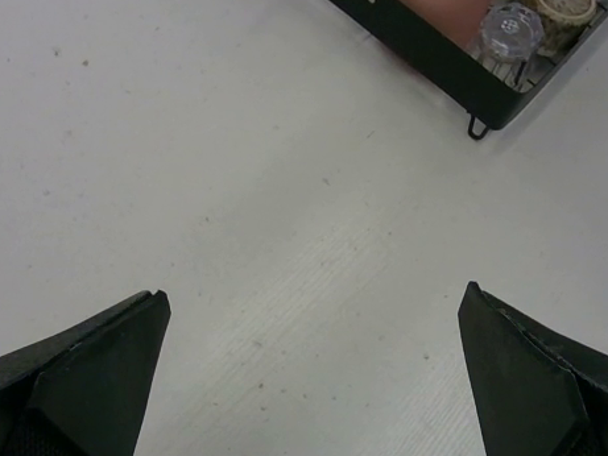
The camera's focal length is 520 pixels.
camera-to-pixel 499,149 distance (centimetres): 45
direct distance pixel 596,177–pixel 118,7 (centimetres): 46
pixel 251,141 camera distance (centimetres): 44
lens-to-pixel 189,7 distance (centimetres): 49
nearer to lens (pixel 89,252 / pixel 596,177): pixel 89,252
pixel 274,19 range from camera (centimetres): 49
